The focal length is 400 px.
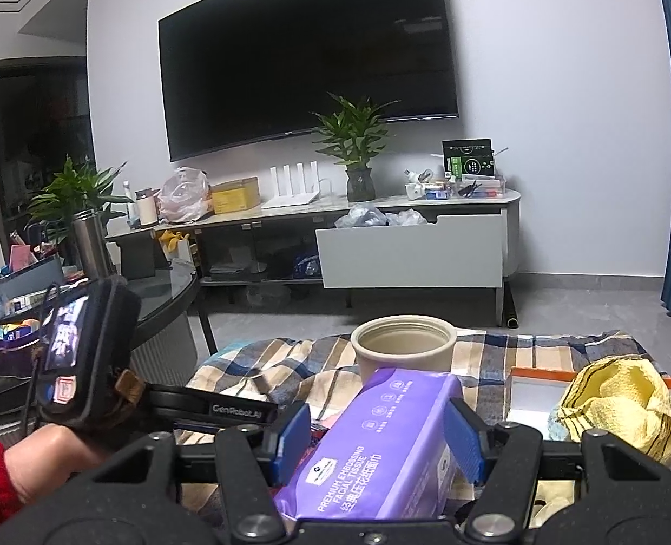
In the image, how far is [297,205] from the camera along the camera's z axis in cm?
166.4

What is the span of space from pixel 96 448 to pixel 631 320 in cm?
164.8

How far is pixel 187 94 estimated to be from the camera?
1.805 m

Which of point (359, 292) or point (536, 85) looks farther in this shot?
point (359, 292)

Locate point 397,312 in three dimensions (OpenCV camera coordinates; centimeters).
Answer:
(24.6, 15.9, 158.7)

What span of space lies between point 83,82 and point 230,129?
2620mm

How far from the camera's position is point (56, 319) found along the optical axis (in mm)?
223

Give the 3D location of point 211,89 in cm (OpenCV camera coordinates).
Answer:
(-61.3, -89.4, 175.2)

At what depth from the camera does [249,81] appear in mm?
1676

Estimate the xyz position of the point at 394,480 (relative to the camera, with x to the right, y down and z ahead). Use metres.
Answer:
(0.029, 0.107, 0.186)

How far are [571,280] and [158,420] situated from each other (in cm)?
176.1

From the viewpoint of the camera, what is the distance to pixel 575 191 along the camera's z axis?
1434 millimetres

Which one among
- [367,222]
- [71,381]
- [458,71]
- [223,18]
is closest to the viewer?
[71,381]

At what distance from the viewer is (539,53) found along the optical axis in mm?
1296

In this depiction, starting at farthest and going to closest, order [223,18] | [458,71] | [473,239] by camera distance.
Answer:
[223,18], [458,71], [473,239]

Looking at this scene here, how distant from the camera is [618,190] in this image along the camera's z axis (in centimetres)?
135.2

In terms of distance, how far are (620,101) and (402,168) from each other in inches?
39.03

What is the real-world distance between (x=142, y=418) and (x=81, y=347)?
0.181 feet

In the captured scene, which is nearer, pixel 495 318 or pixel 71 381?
pixel 71 381

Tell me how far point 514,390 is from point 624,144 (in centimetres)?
150.5

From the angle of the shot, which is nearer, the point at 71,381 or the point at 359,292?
the point at 71,381

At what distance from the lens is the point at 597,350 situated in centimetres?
40.7

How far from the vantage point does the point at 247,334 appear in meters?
1.603
